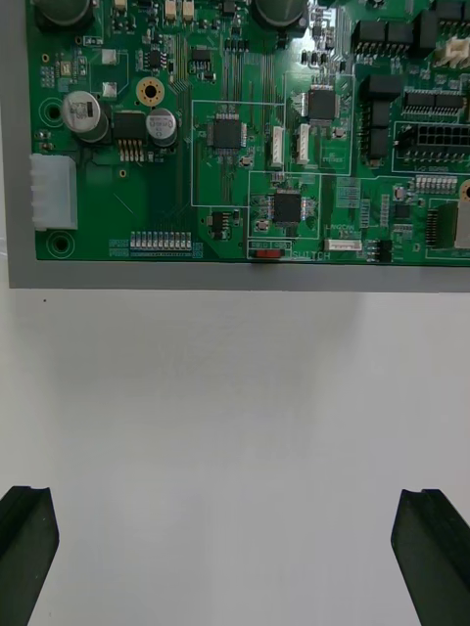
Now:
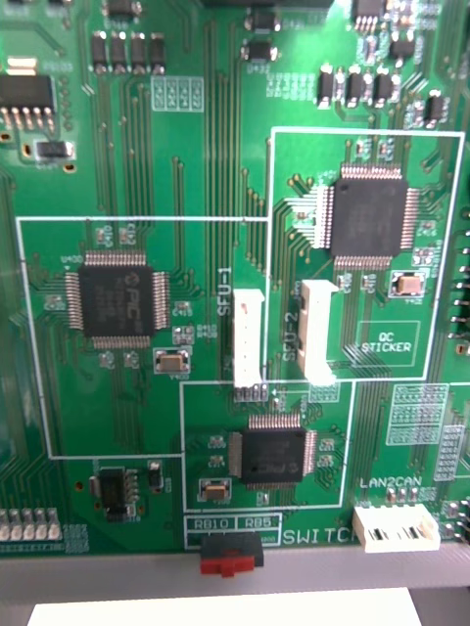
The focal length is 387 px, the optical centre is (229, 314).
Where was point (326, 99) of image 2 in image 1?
[304, 61]
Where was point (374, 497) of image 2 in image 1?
[333, 234]
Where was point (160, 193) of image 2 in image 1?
[245, 93]
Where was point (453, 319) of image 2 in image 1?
[359, 148]
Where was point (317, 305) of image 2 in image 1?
[303, 134]
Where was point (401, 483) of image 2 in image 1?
[345, 228]
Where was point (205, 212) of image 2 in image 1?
[260, 101]
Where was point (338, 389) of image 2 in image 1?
[314, 178]
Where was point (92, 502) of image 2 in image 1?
[207, 230]
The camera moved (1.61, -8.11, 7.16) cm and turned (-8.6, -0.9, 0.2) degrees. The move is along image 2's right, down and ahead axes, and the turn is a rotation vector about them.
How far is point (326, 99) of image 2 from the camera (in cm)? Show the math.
In image 1: (304, 61)
Lens distortion: small
Without the rotation = (304, 61) rotated by (8.6, 0.9, -0.2) degrees = (319, -33)
Parallax in y = -33 - 99 = -132 px
Pixels from centre = -33 - 314 = -347 px
Depth = (focal length × move down - pixels from centre × move ahead) / parallax = (387 × (-8.11) - (-347) × 7.16) / (-132) = (-3138.57 - (-2484.52)) / (-132) = -654.05 / (-132) = 5.0 cm
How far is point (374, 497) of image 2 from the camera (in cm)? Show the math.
In image 1: (333, 234)
Lens distortion: small
Without the rotation = (333, 234) rotated by (8.6, 0.9, -0.2) degrees = (344, 170)
Parallax in y = 170 - 497 = -327 px
Pixels from centre = 170 - 314 = -144 px
Depth = (focal length × move down - pixels from centre × move ahead) / parallax = (387 × (-8.11) - (-144) × 7.16) / (-327) = (-3138.57 - (-1031.04)) / (-327) = -2107.53 / (-327) = 6.4 cm
